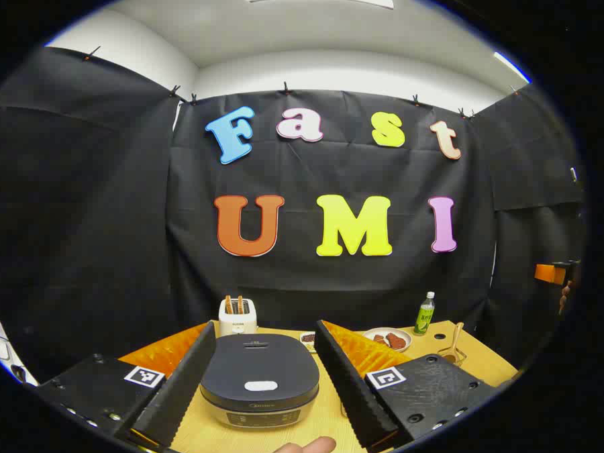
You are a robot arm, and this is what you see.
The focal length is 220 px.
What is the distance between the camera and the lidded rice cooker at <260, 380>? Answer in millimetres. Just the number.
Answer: 248
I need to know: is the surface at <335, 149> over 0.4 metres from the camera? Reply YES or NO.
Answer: YES
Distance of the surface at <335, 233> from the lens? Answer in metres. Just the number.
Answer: 0.905
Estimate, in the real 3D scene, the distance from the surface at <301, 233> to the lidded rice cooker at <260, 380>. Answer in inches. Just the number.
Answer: 27.5
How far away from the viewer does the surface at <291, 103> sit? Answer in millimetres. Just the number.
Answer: 947
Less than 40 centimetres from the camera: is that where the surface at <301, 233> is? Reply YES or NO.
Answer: NO
